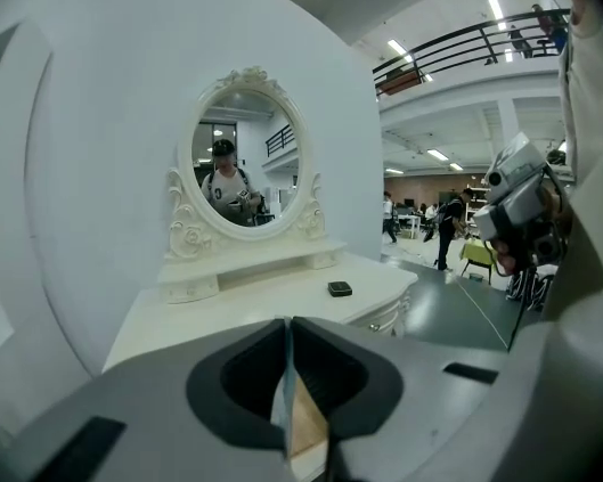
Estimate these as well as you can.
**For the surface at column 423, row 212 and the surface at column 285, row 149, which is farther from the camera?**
surface at column 423, row 212

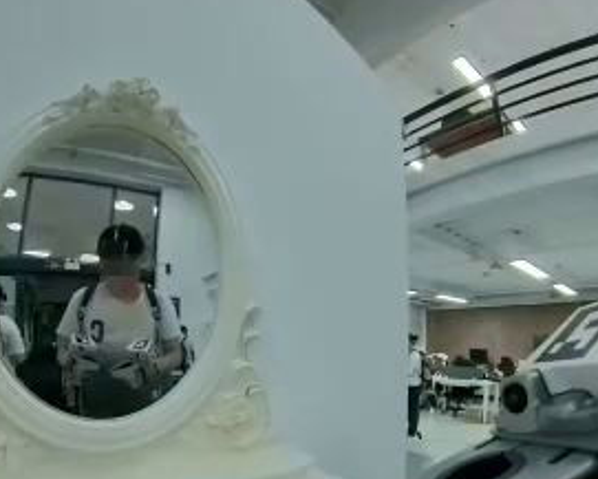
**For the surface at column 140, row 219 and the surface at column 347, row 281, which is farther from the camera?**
surface at column 347, row 281

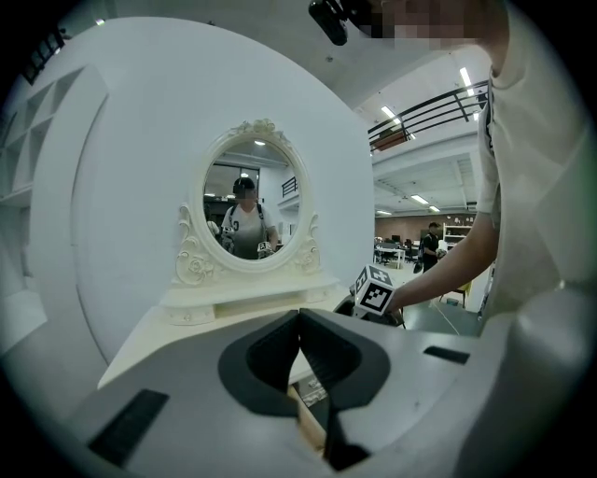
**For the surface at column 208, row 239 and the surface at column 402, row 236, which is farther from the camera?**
surface at column 402, row 236

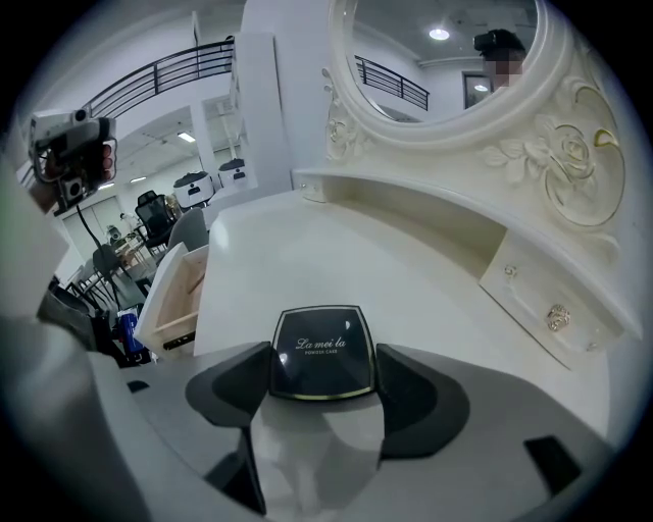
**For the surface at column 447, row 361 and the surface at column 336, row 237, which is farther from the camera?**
surface at column 336, row 237

